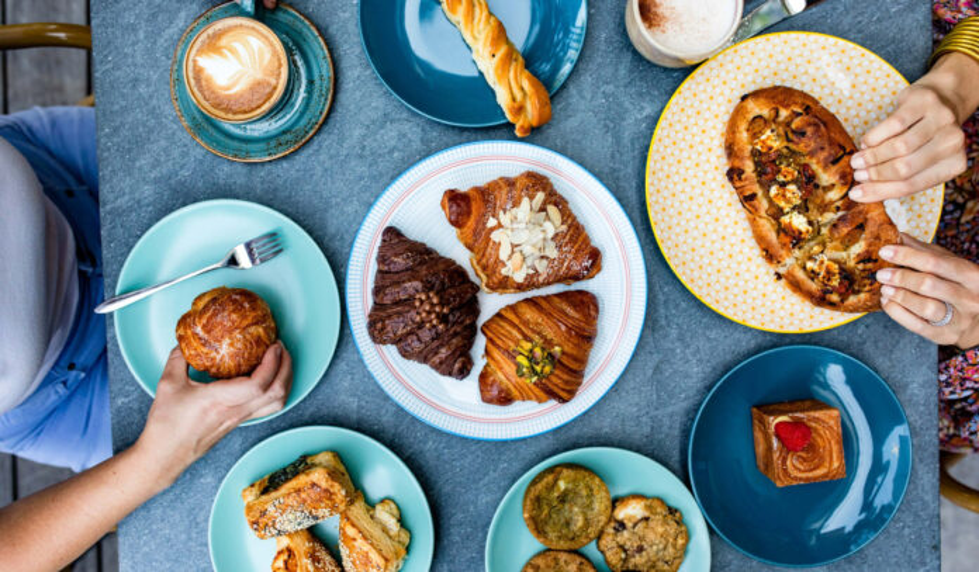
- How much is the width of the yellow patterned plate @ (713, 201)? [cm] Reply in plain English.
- To fit around the yellow patterned plate @ (713, 201), the fingers should spread 27 centimeters.
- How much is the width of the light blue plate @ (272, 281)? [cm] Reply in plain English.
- To fit around the light blue plate @ (272, 281), the fingers should spread 20 centimeters.
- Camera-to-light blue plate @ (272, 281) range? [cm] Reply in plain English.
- The camera's distance to the light blue plate @ (272, 281) comes out to 68 centimeters.
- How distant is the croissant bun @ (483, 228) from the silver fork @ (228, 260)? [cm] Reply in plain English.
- The 3D distance between the silver fork @ (228, 260) and the croissant bun @ (483, 228) comes to 23 centimeters.
